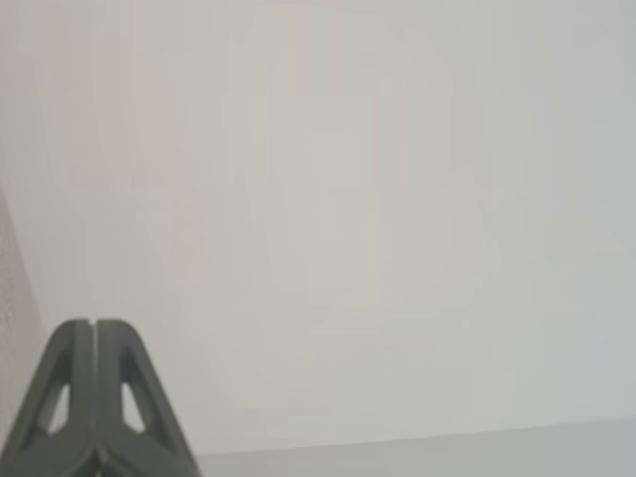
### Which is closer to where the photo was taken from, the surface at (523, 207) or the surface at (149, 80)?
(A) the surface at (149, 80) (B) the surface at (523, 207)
A

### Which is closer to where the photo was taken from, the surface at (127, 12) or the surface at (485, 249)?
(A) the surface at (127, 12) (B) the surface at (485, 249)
A

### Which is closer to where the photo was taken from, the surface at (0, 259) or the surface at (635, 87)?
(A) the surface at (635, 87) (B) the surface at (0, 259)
B

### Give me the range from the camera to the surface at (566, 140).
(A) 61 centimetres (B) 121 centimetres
A

